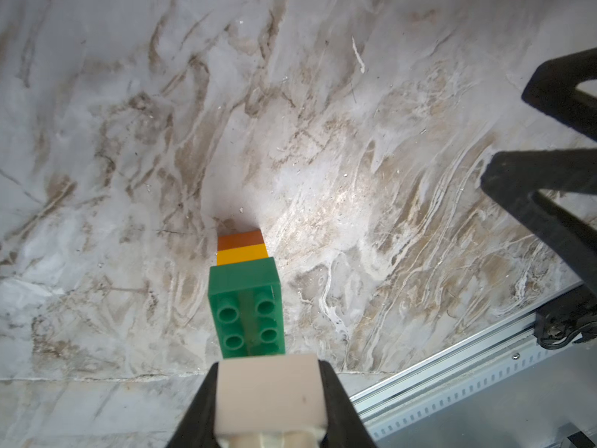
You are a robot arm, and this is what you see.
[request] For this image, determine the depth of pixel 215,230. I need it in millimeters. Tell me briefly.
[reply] Its depth is about 173 mm.
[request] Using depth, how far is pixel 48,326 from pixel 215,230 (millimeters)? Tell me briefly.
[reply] roughly 144 mm
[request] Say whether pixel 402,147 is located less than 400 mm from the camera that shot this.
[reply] yes
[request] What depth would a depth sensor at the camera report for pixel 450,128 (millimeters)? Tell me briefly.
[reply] About 189 mm.
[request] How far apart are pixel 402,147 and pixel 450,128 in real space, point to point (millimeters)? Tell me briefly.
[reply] About 35 mm, straight-line.
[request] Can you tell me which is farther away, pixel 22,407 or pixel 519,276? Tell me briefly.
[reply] Pixel 519,276 lies farther out.
